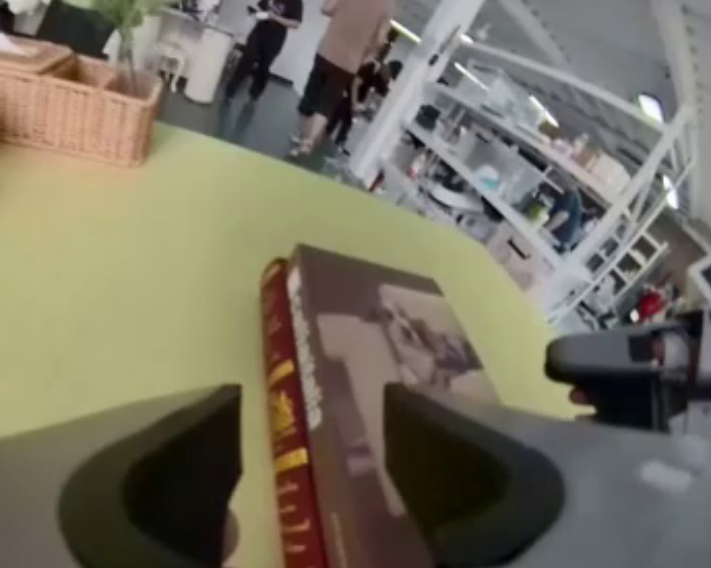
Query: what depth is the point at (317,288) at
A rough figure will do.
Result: 23 cm
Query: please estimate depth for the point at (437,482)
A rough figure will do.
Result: 8 cm
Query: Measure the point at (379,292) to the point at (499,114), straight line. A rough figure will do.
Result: 219 cm
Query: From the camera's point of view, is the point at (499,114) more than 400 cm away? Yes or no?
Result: no
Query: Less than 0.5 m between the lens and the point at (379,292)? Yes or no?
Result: yes
